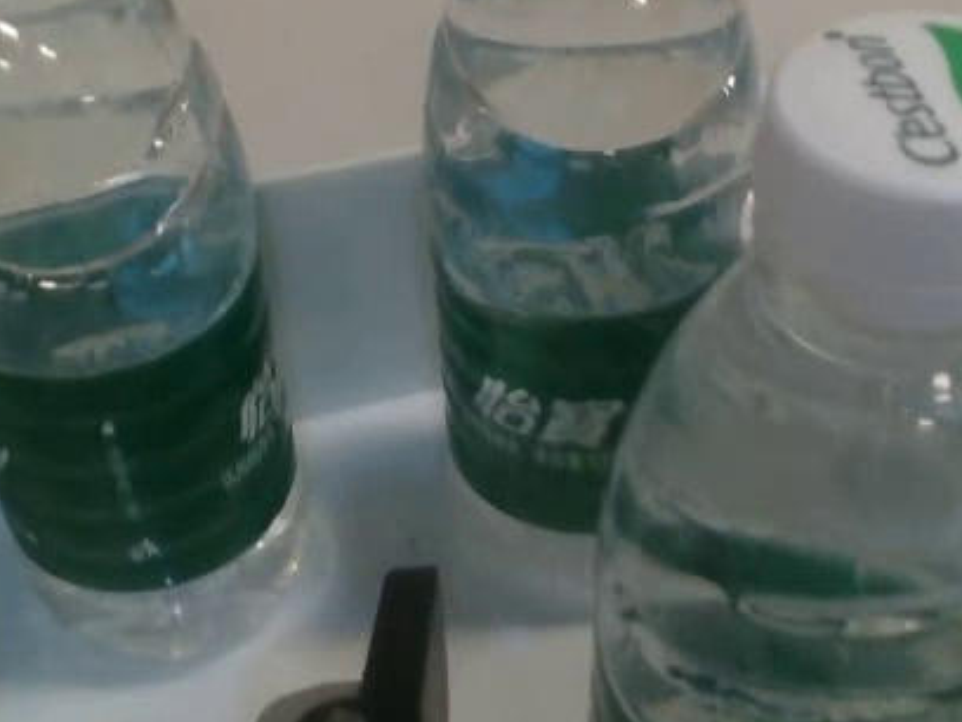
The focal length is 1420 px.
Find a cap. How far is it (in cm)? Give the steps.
Location: (927, 138)
Edge pixels: (878, 329), (956, 20)
Span in pixels = √((956 - 878)² + (329 - 20)²) = 319 px
Real span ≈ 3.3 cm
Depth = focal length × real span / span in pixels = 1420 × 3.3 / 319 = 14.7 cm
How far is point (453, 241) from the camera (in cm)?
25.6
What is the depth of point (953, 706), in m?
0.17
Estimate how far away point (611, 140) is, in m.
0.23
